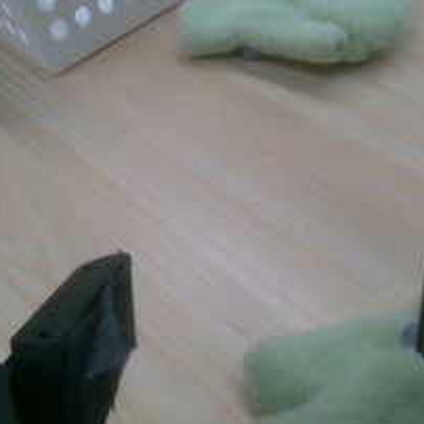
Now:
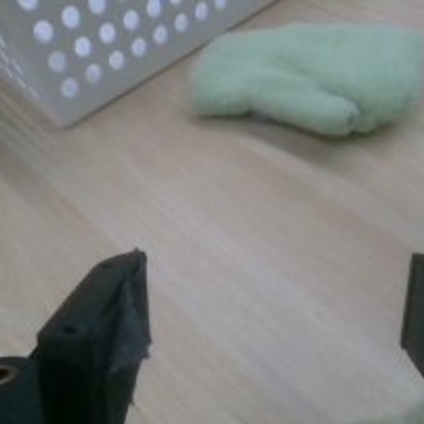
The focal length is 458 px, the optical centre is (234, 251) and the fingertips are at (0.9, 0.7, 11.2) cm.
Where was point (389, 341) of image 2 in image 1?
[383, 248]
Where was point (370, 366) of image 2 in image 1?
[364, 271]
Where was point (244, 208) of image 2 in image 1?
[236, 137]
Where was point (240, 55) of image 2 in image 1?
out of view
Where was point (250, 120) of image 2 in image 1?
[241, 58]
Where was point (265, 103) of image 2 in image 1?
[254, 36]
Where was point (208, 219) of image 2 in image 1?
[200, 148]
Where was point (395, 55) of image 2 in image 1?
out of view
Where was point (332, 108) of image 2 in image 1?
[322, 33]
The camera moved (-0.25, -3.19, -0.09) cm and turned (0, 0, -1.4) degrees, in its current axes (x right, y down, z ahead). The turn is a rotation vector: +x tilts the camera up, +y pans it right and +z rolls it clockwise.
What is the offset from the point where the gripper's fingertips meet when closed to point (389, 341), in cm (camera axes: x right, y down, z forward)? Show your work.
In image 1: (383, 248)
Lens distortion: small
With the camera's turn undone = (383, 248) rotated by (0, 0, 1.4) degrees = (383, 252)
Shift in y = 252 - 341 = -89 px
Pixels from centre = 252 - 251 = 1 px
Depth = (focal length * move down - pixels from centre * move ahead) / shift = (458 * (-3.19) - 1 * (-0.09)) / (-89) = (-1461.02 - (-0.09)) / (-89) = -1460.93 / (-89) = 16.4 cm
Right of the camera = (x - centre x) * depth / focal length = (389 - 234) * 16.4 / 458 = 5.6 cm
Down from the camera = (y - centre y) * depth / focal length = (341 - 251) * 16.4 / 458 = 3.2 cm
From the fingertips = (right, down, depth) - fingertips = (5.6, 3.2, 16.4) - (0.9, 0.7, 11.2) = (4.7, 2.5, 5.2) cm
Is that point where the fingertips would close? no
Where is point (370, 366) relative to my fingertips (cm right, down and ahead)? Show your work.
In image 1: (364, 271)
Lens distortion: small
With the camera's turn undone = (364, 271) rotated by (0, 0, 1.4) degrees = (363, 274)
Shift in y = 274 - 366 = -92 px
Pixels from centre = 274 - 251 = 23 px
Depth = (focal length * move down - pixels from centre * move ahead) / shift = (458 * (-3.19) - 23 * (-0.09)) / (-92) = (-1461.02 - (-2.07)) / (-92) = -1458.95 / (-92) = 15.9 cm
Right of the camera = (x - centre x) * depth / focal length = (370 - 234) * 15.9 / 458 = 4.7 cm
Down from the camera = (y - centre y) * depth / focal length = (366 - 251) * 15.9 / 458 = 4.0 cm
From the fingertips = (right, down, depth) - fingertips = (4.7, 4.0, 15.9) - (0.9, 0.7, 11.2) = (3.8, 3.3, 4.7) cm
Is that point where the fingertips would close? no
